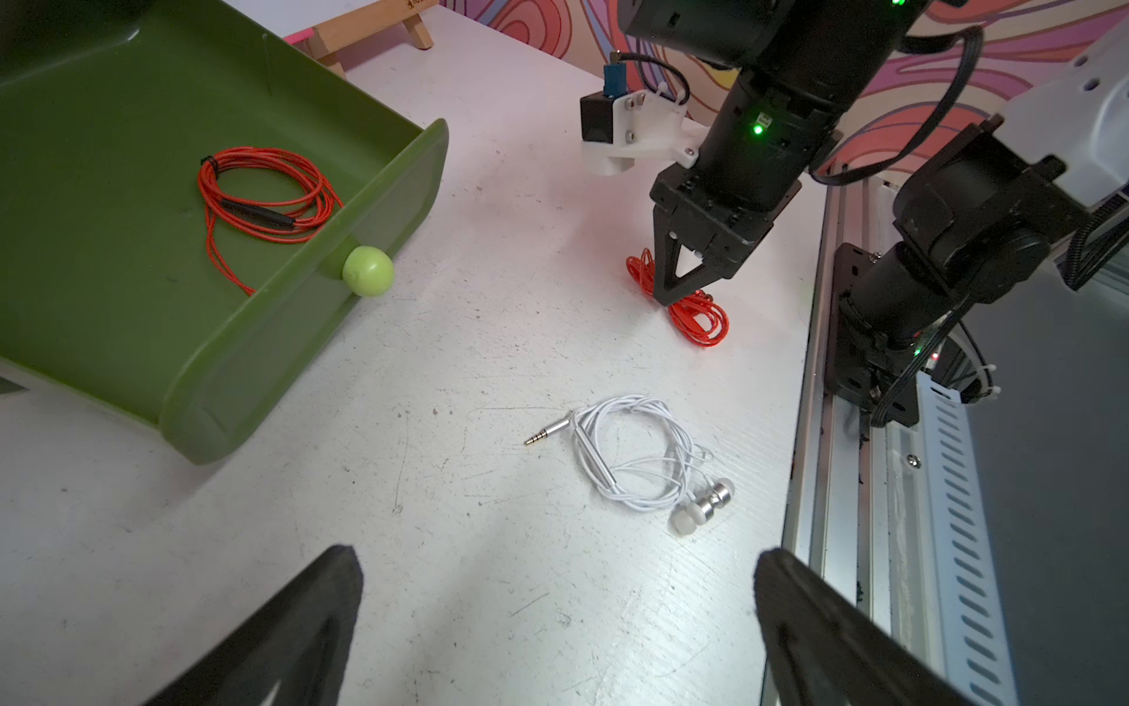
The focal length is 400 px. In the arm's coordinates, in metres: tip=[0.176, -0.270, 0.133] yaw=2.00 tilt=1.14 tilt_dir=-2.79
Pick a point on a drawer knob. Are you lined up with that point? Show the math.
Drawer knob: at (366, 273)
Going straight down, the gripper lands at: (522, 623)
Error right in the image ~ -0.090 m
Error up in the image ~ 0.123 m
Image right, in the arm's axes = (cos(yaw), sin(yaw)) = (cos(2.00), sin(2.00)) = (-0.416, 0.909)
Image up, in the arm's axes = (-sin(yaw), cos(yaw)) = (-0.909, -0.416)
Move = error right * image right + error up * image up = -0.090 * (-0.416, 0.909) + 0.123 * (-0.909, -0.416) = (-0.074, -0.133) m
Target = tip + move = (0.176, -0.270) + (-0.074, -0.133) = (0.102, -0.403) m
Length of the move = sqrt((-0.074)**2 + (-0.133)**2) = 0.152 m
Lined up (within 0.02 m)? 0.152 >= 0.02, so no
